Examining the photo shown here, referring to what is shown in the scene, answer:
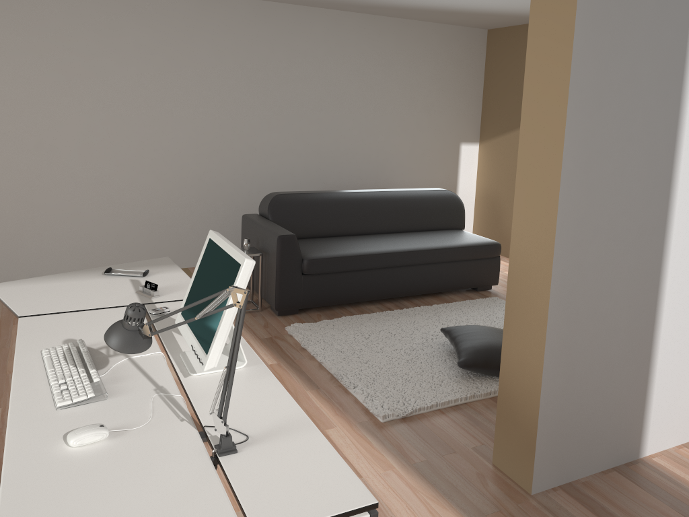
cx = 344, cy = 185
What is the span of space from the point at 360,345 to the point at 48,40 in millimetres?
3629

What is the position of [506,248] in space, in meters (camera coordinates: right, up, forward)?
(1.87, -0.72, 6.82)

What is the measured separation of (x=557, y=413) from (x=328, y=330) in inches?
77.6

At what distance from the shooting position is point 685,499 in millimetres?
2575

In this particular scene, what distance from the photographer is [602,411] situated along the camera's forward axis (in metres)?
2.70

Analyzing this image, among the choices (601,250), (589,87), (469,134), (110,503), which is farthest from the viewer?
(469,134)

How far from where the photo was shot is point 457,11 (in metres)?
5.88

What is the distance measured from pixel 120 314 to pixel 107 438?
3.28 feet

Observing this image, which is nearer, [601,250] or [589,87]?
[589,87]

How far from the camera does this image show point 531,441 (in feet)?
8.37

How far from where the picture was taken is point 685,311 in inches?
113

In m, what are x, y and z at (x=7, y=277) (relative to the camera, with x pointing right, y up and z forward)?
(-2.91, -0.80, 5.11)

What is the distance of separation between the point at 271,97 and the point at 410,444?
12.8 ft

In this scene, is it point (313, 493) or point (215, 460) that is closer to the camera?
point (313, 493)

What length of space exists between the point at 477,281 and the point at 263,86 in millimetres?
2794

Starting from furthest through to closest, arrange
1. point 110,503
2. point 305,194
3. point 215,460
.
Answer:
point 305,194, point 215,460, point 110,503

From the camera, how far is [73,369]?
1966 millimetres

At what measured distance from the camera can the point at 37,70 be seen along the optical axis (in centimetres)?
500

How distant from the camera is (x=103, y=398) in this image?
71.8 inches

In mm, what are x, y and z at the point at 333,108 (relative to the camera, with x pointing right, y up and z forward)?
(-118, 811, 6283)

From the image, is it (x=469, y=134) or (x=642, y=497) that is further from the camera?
(x=469, y=134)

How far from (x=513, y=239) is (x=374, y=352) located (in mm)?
1633

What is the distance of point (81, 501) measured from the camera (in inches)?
53.6
